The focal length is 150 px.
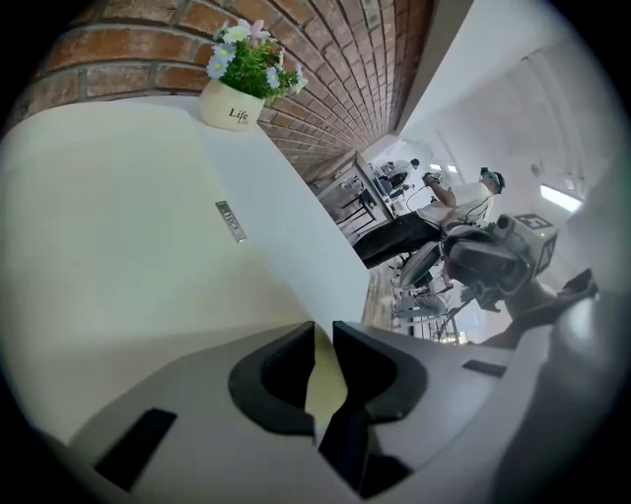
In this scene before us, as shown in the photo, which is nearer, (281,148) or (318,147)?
(281,148)

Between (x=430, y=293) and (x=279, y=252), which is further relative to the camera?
(x=430, y=293)

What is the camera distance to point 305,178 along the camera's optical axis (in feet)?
5.047

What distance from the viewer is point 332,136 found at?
928mm

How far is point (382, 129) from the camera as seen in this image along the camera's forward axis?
1538 millimetres

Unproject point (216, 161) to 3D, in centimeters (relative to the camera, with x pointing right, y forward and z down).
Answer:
(-15.3, 17.5, -13.3)

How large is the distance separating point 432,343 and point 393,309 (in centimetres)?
314.7

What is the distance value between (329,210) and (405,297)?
84.98 inches

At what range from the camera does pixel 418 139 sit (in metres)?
2.214

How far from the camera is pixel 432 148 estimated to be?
2221 mm

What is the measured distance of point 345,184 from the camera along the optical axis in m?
3.032

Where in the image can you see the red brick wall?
[324, 59]

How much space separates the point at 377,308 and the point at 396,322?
2.614 feet

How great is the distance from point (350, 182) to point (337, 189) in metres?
0.622

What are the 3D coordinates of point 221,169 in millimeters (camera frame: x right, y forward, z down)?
(-143, 178, -120)

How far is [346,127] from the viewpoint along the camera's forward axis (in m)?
0.907

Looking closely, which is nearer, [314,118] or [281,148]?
[314,118]

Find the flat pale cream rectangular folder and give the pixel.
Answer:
(129, 227)

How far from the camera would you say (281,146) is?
25.53 inches
